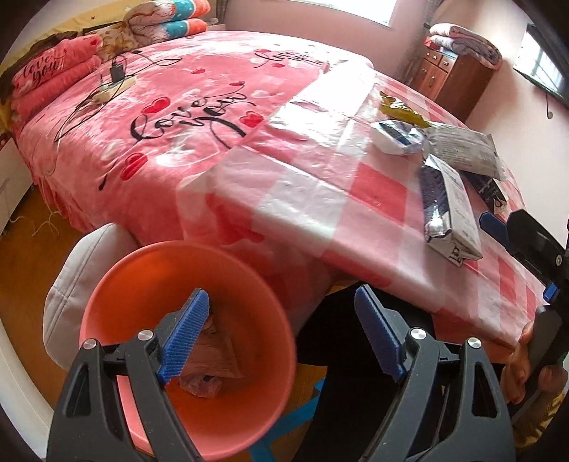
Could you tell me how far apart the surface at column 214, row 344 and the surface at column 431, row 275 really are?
approx. 331 mm
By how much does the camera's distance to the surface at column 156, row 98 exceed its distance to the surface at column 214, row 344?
approx. 104 mm
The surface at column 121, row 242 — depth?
approx. 264 mm
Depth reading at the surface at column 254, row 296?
approx. 210 mm
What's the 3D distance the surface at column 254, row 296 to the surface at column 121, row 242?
approx. 227 mm
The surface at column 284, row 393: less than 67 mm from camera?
no
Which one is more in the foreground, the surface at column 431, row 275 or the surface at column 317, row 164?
the surface at column 431, row 275
